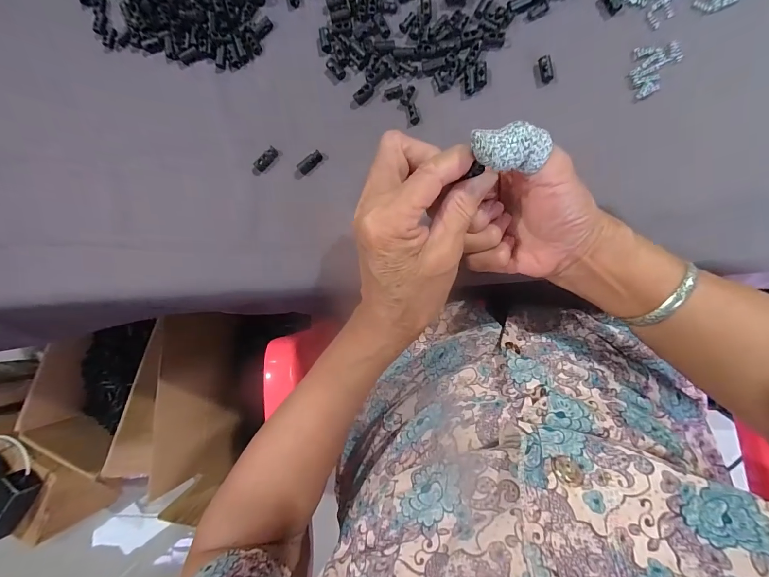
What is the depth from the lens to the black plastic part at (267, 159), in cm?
32.5
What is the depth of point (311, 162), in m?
0.31
